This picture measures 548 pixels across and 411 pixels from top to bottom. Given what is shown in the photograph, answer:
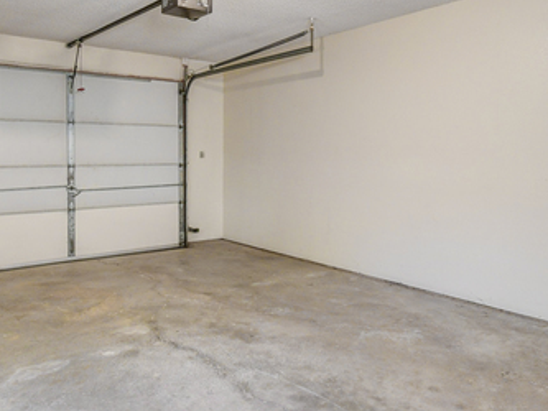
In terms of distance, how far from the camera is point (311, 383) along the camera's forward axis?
2.80m

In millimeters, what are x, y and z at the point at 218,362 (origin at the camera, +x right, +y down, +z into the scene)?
(-330, 972, 3134)

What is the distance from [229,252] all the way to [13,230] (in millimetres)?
2563

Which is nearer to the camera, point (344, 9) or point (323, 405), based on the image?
point (323, 405)

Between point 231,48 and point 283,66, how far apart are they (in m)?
0.70

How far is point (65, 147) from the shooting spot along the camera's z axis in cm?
636

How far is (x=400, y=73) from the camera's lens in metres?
4.72

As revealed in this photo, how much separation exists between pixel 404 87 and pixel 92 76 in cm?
403

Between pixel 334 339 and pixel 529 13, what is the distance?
9.54ft

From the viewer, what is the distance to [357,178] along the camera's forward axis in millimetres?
5324

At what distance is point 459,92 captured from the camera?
13.7 feet

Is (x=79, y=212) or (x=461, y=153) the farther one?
(x=79, y=212)

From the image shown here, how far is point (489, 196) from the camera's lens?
3.99 meters

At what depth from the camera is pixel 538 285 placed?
145 inches

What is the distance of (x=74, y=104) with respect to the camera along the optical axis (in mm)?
6361

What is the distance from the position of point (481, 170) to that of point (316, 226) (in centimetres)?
236

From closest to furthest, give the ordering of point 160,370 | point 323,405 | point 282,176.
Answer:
1. point 323,405
2. point 160,370
3. point 282,176

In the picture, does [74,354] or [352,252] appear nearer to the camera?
[74,354]

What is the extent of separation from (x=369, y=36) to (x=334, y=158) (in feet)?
4.61

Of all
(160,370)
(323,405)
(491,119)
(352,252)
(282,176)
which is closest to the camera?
(323,405)

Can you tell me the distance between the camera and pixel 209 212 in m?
7.69

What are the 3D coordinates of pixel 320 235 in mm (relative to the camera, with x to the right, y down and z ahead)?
(587, 363, 5937)

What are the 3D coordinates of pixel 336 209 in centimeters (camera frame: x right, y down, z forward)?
(75, 4, 565)
